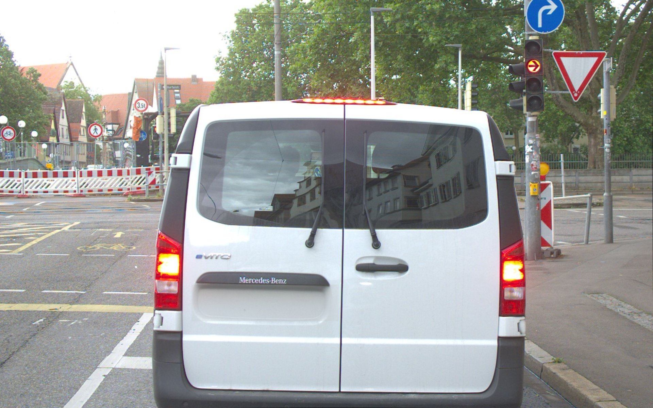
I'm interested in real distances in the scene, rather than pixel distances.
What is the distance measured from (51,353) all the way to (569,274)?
27.7 ft

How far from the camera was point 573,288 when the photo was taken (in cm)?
1401

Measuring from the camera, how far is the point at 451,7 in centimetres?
4130

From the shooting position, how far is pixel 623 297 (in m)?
13.2

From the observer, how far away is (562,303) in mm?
12506

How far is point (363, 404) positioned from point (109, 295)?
8.24m

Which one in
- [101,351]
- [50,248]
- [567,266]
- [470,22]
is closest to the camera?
[101,351]

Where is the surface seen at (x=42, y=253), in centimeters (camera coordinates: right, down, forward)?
(-443, 83, 1830)

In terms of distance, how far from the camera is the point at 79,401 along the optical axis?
7.61m

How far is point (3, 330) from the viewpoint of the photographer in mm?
10652

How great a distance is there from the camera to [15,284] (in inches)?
551

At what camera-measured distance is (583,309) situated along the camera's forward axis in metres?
12.1

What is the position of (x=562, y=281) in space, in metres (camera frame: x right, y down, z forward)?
(3.06, 1.04, 14.96)

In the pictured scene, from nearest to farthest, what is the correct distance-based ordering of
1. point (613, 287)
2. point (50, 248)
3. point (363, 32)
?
point (613, 287), point (50, 248), point (363, 32)

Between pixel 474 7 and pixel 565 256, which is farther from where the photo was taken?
pixel 474 7

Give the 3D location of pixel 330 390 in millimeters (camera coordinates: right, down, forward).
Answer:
(29, 887, 5442)

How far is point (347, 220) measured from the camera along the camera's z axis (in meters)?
5.38

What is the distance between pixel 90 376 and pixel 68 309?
3.53 metres

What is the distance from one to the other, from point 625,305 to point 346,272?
793 centimetres

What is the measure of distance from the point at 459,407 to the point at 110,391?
3.34m

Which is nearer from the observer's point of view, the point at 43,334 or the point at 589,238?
the point at 43,334

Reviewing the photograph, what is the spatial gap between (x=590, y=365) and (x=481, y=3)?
1371 inches

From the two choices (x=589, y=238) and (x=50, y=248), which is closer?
(x=50, y=248)
